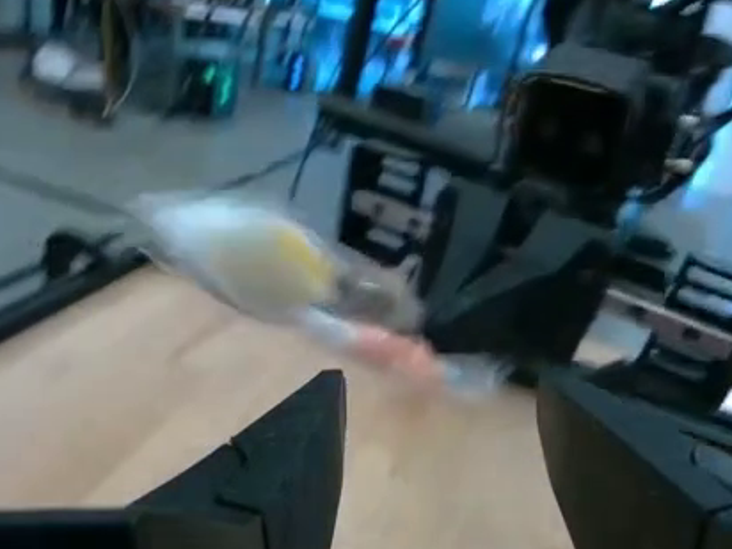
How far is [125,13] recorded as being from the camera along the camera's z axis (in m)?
4.196

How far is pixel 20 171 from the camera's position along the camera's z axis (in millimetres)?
2969

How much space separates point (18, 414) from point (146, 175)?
3.210 m

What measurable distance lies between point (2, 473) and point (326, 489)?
0.365 m

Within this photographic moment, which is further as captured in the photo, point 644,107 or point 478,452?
point 478,452

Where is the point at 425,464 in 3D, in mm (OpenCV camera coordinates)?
(48, 153, 458)

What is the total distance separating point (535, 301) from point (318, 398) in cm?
13.6

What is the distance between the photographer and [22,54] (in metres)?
5.002

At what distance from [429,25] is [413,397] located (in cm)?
63.4

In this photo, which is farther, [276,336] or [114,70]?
[114,70]

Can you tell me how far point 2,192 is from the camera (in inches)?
107.43

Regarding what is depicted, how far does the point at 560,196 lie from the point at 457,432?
0.322 m

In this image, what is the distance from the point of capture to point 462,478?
453mm

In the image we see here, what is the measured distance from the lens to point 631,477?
0.070m

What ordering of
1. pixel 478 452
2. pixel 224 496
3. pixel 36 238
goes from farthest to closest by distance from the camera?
1. pixel 36 238
2. pixel 478 452
3. pixel 224 496

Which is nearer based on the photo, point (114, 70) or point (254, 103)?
point (114, 70)

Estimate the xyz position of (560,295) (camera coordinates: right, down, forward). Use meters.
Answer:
(0.073, 0.008, 0.212)

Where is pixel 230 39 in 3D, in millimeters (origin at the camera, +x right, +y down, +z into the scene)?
(-1104, -1908, 4751)

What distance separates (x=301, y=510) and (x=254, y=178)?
12.749ft

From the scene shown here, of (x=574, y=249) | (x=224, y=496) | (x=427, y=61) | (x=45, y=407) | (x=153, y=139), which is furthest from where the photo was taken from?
(x=153, y=139)

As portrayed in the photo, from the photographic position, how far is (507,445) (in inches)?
19.84

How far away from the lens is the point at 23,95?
4.182 meters

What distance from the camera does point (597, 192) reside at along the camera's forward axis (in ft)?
0.769
